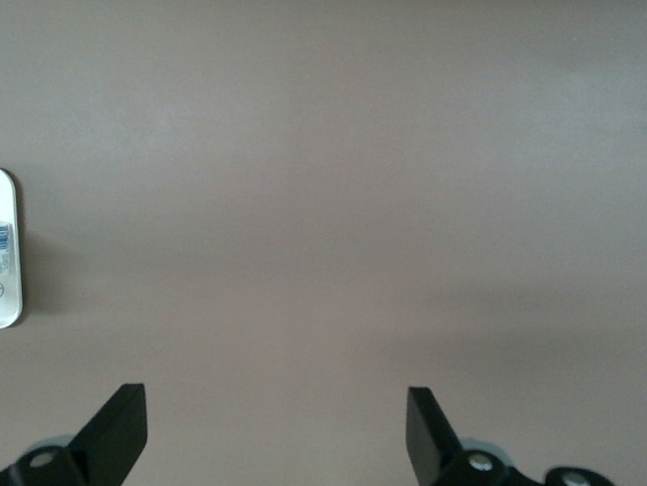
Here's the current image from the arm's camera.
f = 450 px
Prompt: What depth does the camera see point (133, 415) at?
Response: Approx. 13.9 centimetres

Prompt: Give me the range from the camera to the brown counter near (342, 166).
Response: Approx. 57.3 centimetres

Prompt: Find the real distance, not the image one, between the cream rounded tray near (8, 305) and point (289, 441).
Response: Approx. 42.7 centimetres

Prompt: Check whether the distance from the camera to the cream rounded tray near (8, 305) is below 110 centimetres.
Response: Yes

Prompt: Report the depth value at point (179, 454).
Response: Approx. 62.7 centimetres

Prompt: Are the camera and point (177, 118) separated by more than 23 centimetres?
Response: Yes

Prompt: dist the brown counter near (342, 166) to point (184, 417)?
Response: Approx. 41.1 centimetres

